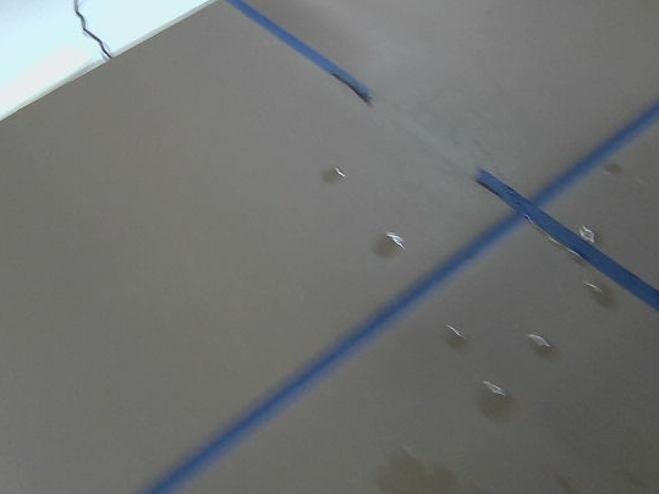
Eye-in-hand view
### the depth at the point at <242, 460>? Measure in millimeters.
286 mm

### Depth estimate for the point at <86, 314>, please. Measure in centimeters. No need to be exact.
36 cm

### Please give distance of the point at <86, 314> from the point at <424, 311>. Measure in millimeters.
215 mm

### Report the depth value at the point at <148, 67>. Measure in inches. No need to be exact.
21 in

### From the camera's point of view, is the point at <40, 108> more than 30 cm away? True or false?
true

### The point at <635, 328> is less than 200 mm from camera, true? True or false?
false

